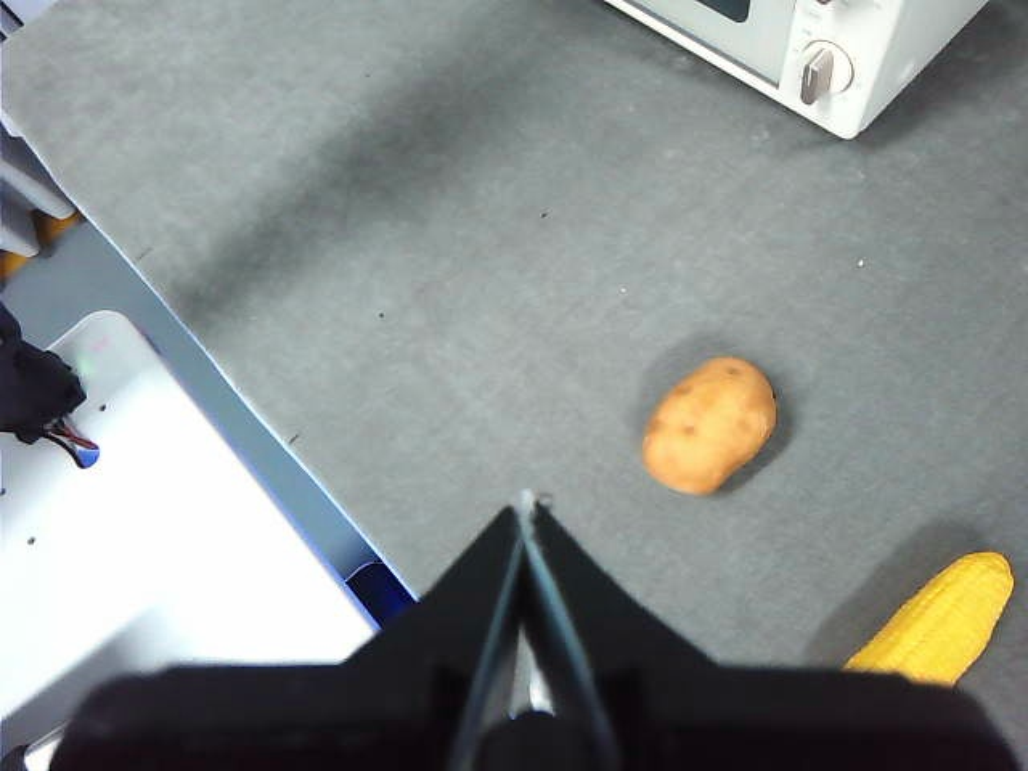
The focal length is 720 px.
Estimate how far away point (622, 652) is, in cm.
8.2
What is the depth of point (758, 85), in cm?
52.8
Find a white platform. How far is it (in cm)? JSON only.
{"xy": [145, 529], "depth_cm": 50.5}
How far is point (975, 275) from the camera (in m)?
0.484
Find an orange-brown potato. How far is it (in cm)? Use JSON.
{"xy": [710, 423], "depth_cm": 41.7}
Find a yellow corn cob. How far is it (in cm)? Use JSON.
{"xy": [937, 619], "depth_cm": 37.8}
